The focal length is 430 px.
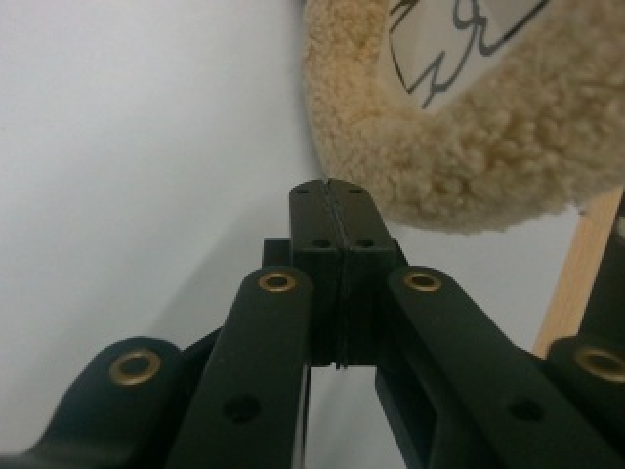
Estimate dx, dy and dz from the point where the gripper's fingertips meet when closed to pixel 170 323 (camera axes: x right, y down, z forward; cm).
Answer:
(-4.3, 3.1, 1.6)

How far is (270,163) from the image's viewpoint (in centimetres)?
15.3

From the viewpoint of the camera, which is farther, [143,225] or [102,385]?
[143,225]

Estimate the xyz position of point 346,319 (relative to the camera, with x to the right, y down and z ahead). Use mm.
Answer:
(7, 18, 90)

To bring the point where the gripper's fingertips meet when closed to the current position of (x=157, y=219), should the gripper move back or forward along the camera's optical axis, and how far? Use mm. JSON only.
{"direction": "forward", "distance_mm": 26}

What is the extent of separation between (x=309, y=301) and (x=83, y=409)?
0.124 ft

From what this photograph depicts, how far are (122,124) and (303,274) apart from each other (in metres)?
0.099

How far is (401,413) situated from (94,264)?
97 millimetres

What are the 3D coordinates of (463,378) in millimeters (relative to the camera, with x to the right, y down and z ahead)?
(20, 19, 56)

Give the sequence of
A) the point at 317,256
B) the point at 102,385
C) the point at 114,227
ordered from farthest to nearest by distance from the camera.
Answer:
1. the point at 114,227
2. the point at 317,256
3. the point at 102,385

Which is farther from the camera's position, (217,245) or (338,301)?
(217,245)

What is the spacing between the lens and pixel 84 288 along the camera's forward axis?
12.1 cm

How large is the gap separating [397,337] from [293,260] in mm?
26

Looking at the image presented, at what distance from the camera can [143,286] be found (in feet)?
0.412

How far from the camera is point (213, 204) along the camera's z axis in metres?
0.141

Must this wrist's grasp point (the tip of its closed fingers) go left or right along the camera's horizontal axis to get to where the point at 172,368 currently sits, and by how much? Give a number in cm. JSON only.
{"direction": "left", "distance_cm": 2.0}

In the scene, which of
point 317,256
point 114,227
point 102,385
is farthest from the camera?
point 114,227

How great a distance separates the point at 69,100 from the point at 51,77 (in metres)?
0.012

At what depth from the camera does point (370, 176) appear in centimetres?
13.1

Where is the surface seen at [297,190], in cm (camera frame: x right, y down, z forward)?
(-0.4, -1.2, 11.9)

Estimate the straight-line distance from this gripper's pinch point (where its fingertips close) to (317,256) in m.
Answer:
0.022

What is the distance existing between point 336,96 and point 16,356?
129 mm

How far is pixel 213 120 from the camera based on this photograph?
0.153 metres

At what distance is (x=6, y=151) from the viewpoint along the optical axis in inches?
5.13

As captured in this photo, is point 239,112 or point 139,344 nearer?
point 139,344

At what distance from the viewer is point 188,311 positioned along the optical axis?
0.415ft

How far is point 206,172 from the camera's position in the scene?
5.69 inches
